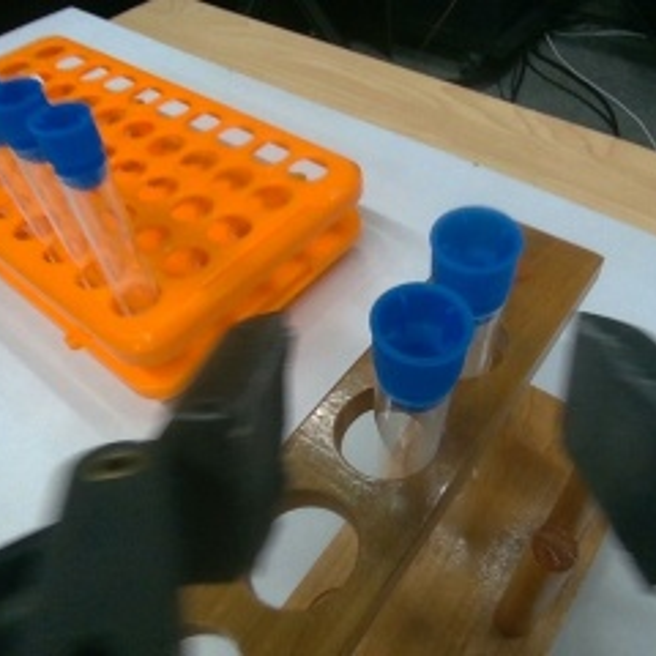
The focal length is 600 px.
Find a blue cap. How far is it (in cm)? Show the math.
Location: (419, 315)
Edges: (420, 282), (420, 408)
Apparent size = 408 - 282 = 126 px
True size ≈ 2.1 cm
Depth = focal length · true size / apparent size = 600 · 2.1 / 126 = 10.0 cm
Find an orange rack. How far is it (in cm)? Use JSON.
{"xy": [239, 192], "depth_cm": 24.2}
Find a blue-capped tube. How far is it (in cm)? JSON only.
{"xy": [61, 124], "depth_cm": 15.6}
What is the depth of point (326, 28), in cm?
143.7
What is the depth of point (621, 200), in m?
0.330
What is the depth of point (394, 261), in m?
0.281
